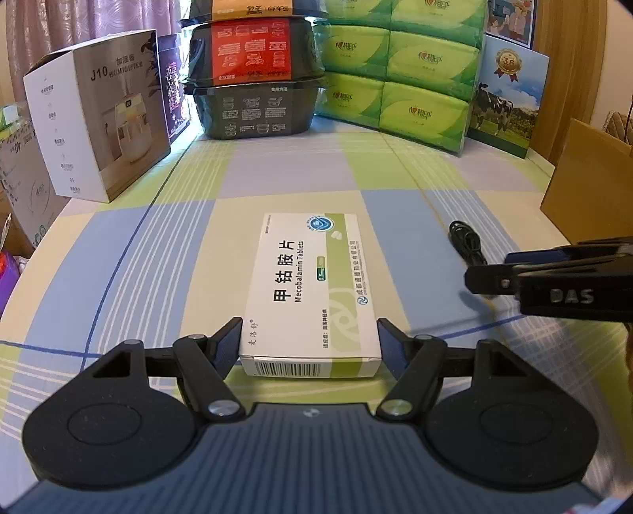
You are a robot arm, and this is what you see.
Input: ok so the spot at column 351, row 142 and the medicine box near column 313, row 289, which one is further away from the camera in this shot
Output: the spot at column 351, row 142
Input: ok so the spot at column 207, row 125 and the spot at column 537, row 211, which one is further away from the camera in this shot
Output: the spot at column 207, row 125
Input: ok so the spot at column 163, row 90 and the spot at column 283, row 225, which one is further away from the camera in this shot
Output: the spot at column 163, row 90
